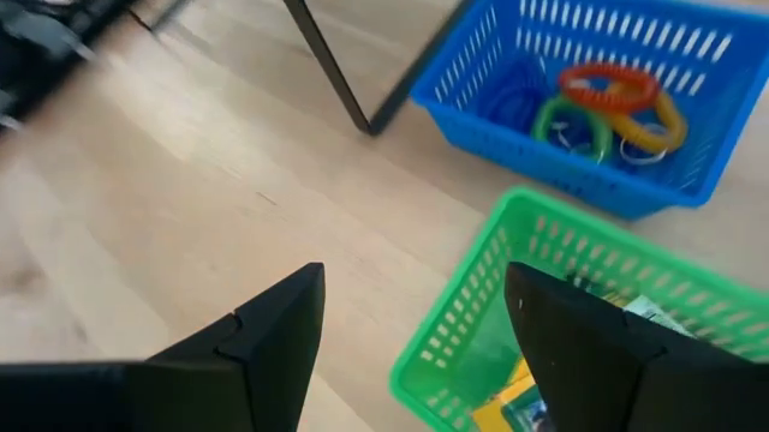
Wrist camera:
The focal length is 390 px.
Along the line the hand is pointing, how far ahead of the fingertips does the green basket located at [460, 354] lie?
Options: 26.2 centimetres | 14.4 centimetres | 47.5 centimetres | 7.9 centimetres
7.9 centimetres
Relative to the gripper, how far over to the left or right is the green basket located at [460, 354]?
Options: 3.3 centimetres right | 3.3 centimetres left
3.3 centimetres right
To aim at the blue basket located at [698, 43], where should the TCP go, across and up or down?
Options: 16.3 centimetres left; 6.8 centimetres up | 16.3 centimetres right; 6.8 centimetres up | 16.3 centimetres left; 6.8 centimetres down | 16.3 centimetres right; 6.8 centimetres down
16.3 centimetres right; 6.8 centimetres up
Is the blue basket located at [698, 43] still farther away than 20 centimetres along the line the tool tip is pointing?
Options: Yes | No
No
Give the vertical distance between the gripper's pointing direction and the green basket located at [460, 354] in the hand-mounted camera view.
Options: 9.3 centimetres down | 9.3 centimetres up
9.3 centimetres down
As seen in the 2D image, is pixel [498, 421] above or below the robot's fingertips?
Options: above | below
below
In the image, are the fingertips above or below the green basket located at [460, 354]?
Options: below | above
above
